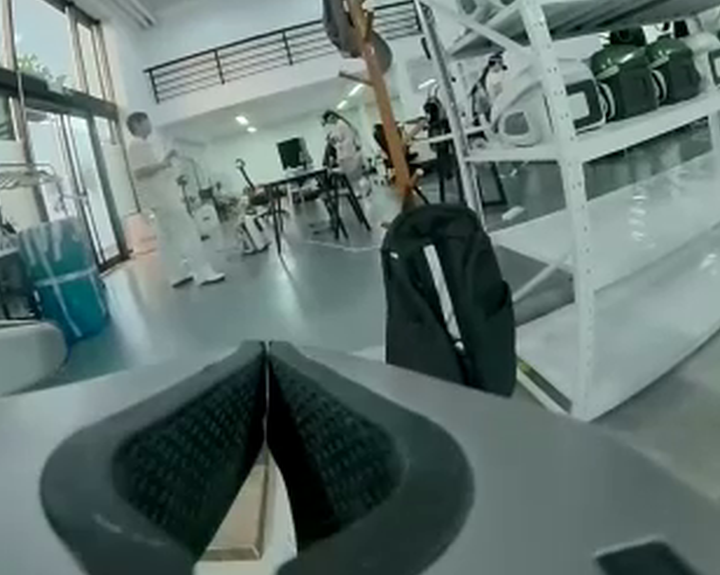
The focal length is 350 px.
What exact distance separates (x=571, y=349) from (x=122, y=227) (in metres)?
5.472

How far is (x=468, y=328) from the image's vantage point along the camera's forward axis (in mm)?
847

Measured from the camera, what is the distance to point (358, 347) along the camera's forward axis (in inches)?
70.57

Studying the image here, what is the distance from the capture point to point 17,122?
2.385 meters

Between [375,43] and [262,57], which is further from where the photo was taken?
[262,57]

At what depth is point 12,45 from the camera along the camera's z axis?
81.33 inches

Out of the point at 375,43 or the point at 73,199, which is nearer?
the point at 375,43

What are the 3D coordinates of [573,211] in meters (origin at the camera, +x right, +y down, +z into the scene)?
(0.574, -0.167, 0.910)

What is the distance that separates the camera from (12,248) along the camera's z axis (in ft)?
6.812

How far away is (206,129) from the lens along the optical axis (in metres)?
5.286

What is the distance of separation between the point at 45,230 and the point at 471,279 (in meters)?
2.617

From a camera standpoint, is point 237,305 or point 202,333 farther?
point 237,305

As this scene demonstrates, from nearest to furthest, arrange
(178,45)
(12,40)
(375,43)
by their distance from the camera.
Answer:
(375,43) → (12,40) → (178,45)

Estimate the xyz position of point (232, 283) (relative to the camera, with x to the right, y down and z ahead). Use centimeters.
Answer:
(-108.4, 0.5, 298.0)

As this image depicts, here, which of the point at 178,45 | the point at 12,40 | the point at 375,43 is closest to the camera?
the point at 375,43

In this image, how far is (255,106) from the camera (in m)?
5.348

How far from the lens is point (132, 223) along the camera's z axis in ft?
15.537

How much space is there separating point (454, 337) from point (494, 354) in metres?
0.104

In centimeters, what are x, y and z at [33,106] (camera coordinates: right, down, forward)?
(-382.9, -191.3, 264.1)

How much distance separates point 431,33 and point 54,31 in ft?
17.966

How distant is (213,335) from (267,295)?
0.565 metres

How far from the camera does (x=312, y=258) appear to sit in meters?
3.263

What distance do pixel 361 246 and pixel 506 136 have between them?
2.158m
